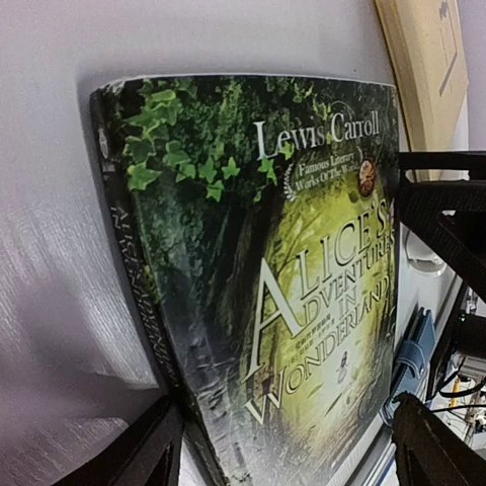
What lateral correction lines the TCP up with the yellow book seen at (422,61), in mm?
86 millimeters to the right, roughly.

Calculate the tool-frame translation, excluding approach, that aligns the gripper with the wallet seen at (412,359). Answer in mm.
Go 103 millimeters to the right and 127 millimeters down.

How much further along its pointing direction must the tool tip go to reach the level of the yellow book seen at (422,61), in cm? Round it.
Approximately 17 centimeters.

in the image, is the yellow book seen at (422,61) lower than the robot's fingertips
No.

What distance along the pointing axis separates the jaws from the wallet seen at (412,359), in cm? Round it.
The wallet seen at (412,359) is 14 centimeters ahead.

